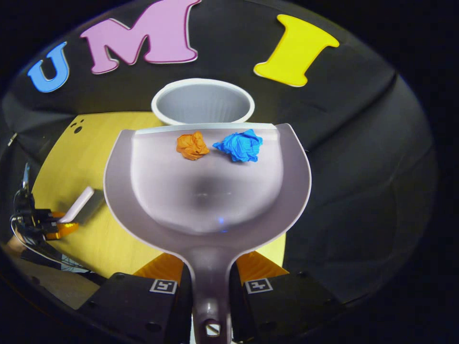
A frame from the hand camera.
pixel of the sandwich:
can't see any sandwich
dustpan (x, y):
(x=209, y=191)
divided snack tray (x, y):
no divided snack tray in view
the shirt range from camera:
no shirt visible
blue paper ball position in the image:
(x=240, y=144)
